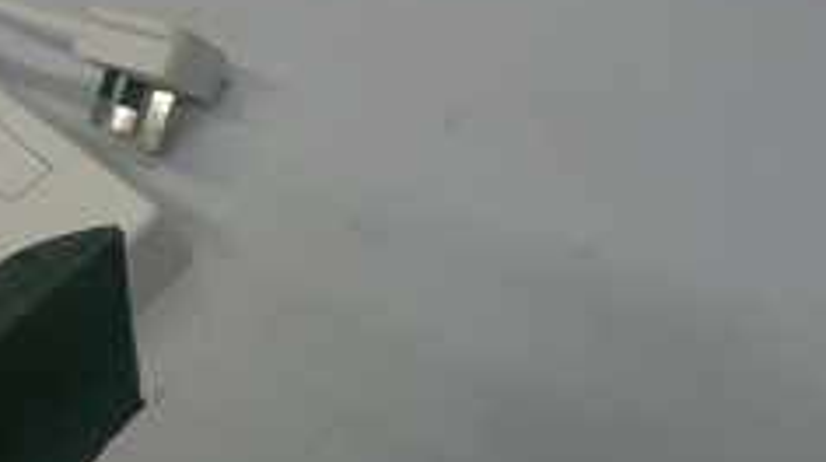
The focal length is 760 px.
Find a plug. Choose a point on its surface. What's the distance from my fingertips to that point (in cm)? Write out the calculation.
Where the fingertips would meet: at (489, 246), depth: about 11.2 cm
Plug: at (159, 61), depth: about 21.2 cm
Ahead = object depth - fingertip depth = 21.2 - 11.2 = 10.0 cm
Right of the fingertips: about -8.4 cm
Down from the fingertips: about -4.6 cm
Straight-line distance = sqrt(ahead^2 + right^2 + down^2) = sqrt(10.0^2 + (-8.4)^2 + (-4.6)^2) = 13.8 cm
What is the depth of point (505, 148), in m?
0.226
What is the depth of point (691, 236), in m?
0.207
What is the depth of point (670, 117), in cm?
22.9
